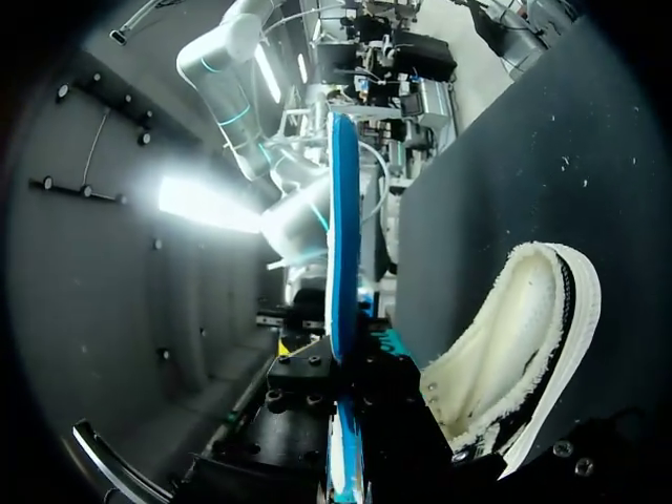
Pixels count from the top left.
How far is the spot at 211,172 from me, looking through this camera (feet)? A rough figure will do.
Approx. 9 feet.
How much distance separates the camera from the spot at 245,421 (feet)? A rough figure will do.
Approx. 9 feet.
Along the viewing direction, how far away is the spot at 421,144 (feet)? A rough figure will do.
Approx. 6 feet.
